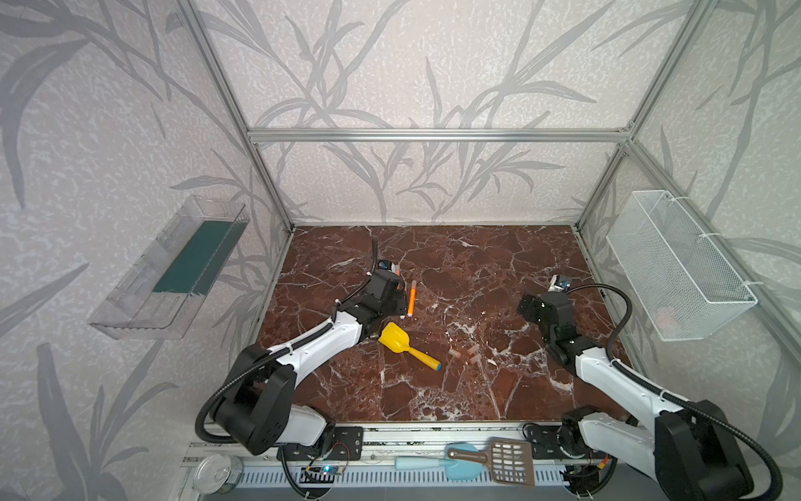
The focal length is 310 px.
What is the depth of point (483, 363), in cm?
88.8
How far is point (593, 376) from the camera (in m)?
0.577
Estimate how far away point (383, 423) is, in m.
0.791
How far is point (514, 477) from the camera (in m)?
0.712
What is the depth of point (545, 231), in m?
1.227
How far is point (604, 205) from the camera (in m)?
1.142
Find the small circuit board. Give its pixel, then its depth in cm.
(326, 473), 71.4 cm
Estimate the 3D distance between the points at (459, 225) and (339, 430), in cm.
81.2
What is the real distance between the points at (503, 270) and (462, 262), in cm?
14.7
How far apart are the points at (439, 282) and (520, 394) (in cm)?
41.9
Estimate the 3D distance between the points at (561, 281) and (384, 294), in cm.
44.0
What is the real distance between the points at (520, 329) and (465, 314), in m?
0.172
